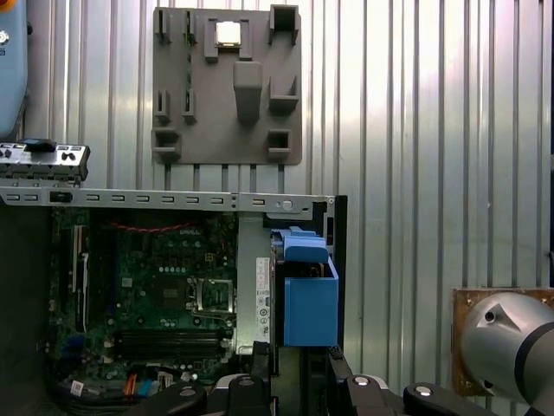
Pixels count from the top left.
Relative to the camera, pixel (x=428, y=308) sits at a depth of 50 cm.
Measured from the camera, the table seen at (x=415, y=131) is 50 cm away.
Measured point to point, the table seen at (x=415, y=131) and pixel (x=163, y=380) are 49 cm apart.
